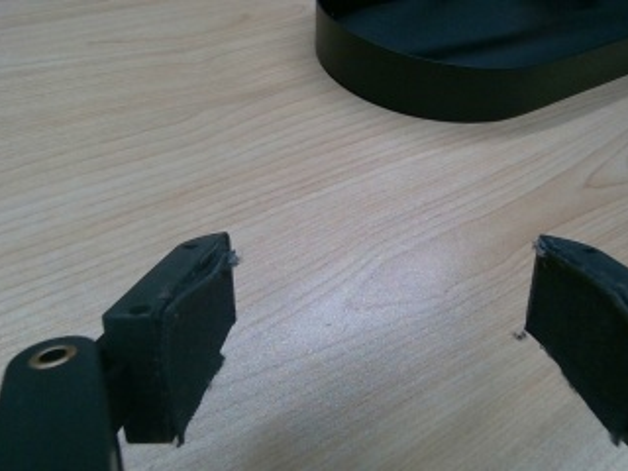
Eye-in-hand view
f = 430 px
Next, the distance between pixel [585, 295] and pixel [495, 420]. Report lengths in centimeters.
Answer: 6.6 centimeters
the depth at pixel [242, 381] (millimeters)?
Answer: 133 millimeters
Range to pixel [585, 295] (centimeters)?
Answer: 7.6 centimeters
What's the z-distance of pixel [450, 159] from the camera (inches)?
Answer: 7.8 inches
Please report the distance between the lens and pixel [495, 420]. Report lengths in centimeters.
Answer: 12.4 centimeters
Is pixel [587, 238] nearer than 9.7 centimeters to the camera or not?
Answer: no
